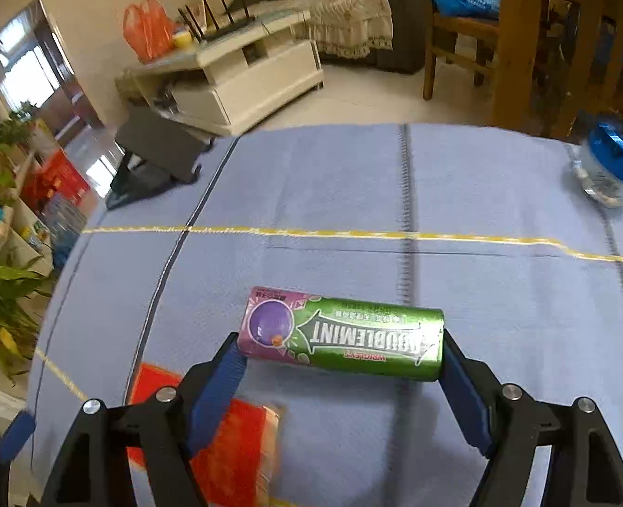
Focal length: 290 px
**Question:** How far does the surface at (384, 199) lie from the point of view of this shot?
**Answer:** roughly 18.0cm

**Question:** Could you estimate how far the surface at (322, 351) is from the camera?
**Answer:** roughly 9.6cm

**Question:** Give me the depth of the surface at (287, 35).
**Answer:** roughly 105.9cm

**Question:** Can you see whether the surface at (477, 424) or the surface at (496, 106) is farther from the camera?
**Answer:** the surface at (496, 106)

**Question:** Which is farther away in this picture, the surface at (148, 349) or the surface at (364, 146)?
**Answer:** the surface at (364, 146)

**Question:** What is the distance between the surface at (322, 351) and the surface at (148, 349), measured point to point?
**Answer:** roughly 13.4cm

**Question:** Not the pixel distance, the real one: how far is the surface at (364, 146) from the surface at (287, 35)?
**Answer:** roughly 127.1cm

